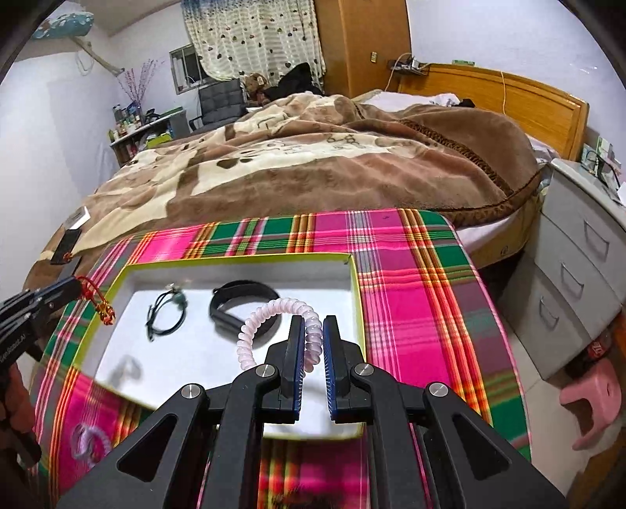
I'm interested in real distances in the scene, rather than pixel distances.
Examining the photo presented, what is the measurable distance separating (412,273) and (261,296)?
0.496 feet

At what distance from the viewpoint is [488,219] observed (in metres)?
0.435

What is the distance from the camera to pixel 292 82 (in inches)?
71.89

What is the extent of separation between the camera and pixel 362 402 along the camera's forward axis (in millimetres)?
64

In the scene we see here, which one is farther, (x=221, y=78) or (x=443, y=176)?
(x=221, y=78)

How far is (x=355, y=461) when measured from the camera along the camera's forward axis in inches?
4.59

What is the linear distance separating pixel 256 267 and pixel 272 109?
1.208m

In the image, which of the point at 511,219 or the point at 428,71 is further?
the point at 428,71

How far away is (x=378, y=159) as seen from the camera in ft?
1.949

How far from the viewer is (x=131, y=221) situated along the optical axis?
1.727ft

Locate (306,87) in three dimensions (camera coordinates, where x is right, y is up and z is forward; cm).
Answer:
(-4.3, 170.7, 189.4)

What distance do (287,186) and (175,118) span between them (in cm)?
211.6

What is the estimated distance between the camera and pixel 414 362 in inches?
6.46

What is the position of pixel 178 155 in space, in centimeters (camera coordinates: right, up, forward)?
(-61.0, 49.2, 90.9)

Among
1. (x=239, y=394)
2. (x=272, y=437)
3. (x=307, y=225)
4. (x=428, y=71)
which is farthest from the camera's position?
(x=428, y=71)

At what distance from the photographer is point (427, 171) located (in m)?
0.525

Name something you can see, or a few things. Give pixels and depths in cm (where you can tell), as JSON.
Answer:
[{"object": "green bead", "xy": [179, 298], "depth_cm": 22.3}, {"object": "pink stool", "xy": [605, 390]}, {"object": "black wristband", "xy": [231, 303], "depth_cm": 22.3}, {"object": "red knotted cord bracelet", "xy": [102, 309]}, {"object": "pink spiral hair tie", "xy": [313, 334]}]

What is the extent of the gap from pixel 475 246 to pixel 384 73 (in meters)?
1.677
